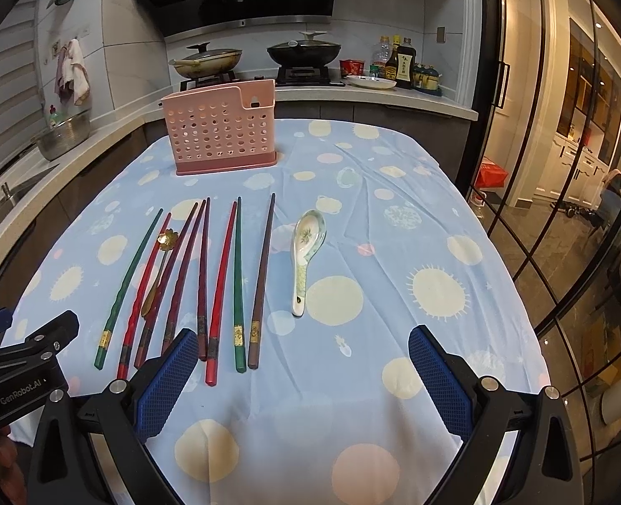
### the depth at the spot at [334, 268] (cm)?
25.4 cm or so.

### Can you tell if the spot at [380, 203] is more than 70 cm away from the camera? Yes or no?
no

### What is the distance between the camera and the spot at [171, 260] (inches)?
It's about 10.0 in away.

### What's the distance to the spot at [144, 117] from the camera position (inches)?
Somewhere near 29.0 in.

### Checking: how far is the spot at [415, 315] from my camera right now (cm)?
21.4 cm or so.

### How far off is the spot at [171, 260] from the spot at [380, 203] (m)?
It comes to 0.272 m.

